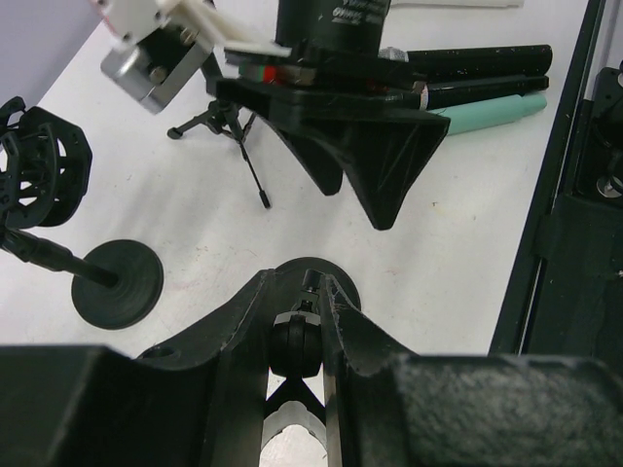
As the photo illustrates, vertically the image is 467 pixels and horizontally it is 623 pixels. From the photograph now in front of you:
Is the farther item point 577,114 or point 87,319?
point 577,114

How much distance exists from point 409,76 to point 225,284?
0.330m

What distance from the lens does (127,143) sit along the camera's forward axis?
53.4 cm

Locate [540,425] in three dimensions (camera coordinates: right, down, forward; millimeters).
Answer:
(19, 16, 31)

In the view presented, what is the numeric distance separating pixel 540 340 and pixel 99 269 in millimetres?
490

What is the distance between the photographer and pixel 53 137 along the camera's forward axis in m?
0.257

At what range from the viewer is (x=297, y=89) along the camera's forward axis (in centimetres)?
16.8

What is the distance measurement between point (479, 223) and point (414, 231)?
3.10 inches

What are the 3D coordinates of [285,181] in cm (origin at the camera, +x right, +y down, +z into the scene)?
(-3.1, -7.3, 49.5)

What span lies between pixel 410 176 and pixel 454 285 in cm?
24.7

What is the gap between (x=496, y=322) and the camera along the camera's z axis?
0.420 meters

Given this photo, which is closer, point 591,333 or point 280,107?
point 280,107

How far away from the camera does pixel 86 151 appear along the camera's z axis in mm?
284

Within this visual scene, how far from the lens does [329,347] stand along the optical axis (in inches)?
3.06

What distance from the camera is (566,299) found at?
1.381 feet

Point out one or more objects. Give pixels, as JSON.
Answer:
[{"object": "small tripod", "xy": [224, 126]}]

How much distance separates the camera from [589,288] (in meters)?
0.421

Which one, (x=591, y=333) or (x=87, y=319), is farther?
(x=87, y=319)
